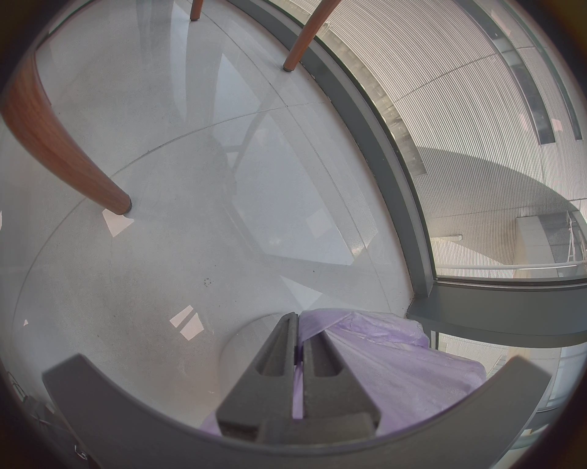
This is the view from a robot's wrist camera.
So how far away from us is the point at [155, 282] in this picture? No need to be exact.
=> 16 centimeters
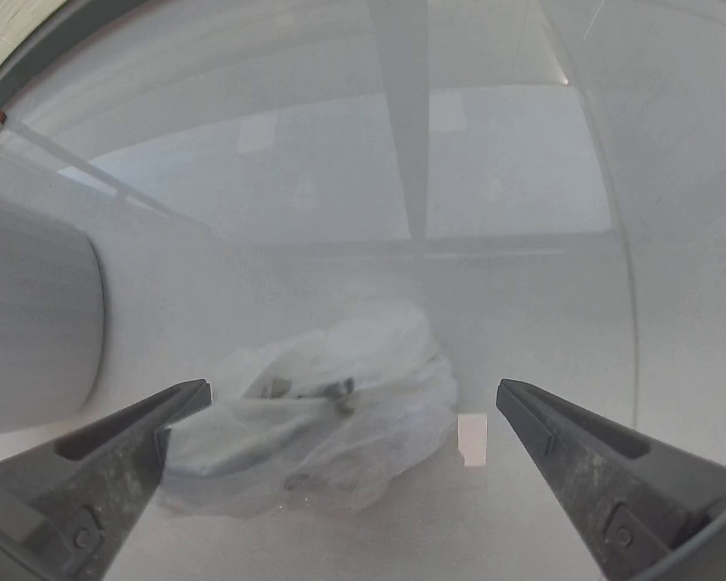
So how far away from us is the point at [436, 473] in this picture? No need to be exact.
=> 15 centimeters
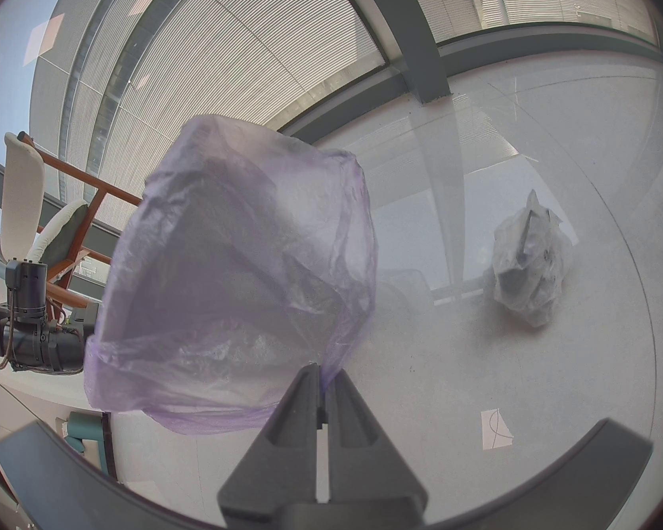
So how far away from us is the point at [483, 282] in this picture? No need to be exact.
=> 19 centimeters
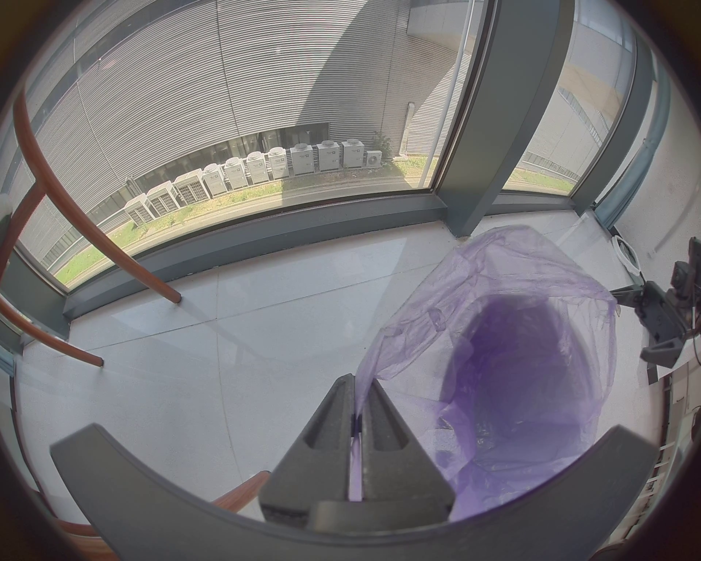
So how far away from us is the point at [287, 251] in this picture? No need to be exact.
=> 44 centimeters
